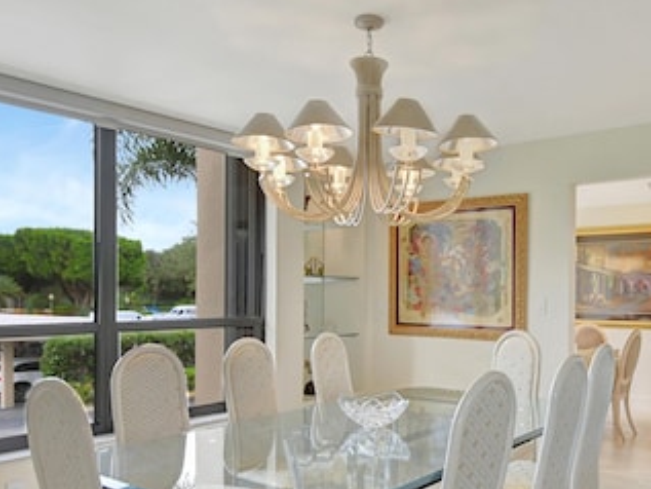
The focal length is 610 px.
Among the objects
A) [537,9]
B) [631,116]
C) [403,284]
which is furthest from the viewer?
[403,284]

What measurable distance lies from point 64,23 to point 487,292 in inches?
126

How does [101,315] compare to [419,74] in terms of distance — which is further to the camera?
[101,315]

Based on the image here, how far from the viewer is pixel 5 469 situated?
340cm

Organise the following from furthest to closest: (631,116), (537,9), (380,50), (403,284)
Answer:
1. (403,284)
2. (631,116)
3. (380,50)
4. (537,9)

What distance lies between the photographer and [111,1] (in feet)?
8.28

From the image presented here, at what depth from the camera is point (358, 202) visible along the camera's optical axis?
101 inches

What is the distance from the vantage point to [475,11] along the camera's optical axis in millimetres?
2337

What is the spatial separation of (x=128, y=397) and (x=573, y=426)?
179cm

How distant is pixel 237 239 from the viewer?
15.4 feet

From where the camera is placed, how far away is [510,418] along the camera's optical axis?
1645 millimetres

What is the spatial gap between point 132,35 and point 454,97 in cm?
164

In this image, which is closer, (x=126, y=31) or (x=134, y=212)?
(x=126, y=31)

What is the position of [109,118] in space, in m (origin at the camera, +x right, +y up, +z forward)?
(-1.18, 0.72, 3.84)

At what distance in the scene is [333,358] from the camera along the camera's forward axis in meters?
3.62

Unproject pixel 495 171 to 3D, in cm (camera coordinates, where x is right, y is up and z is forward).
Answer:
(133, 56, 459)

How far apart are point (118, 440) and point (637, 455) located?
3706 mm

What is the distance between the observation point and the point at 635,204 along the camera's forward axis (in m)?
6.37

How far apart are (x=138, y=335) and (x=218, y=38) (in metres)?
2.02

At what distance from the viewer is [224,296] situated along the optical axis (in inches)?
181

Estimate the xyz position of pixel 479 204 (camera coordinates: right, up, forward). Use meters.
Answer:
(1.22, 0.31, 4.65)

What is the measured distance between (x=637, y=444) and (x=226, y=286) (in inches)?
138

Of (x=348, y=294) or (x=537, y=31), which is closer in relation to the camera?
(x=537, y=31)
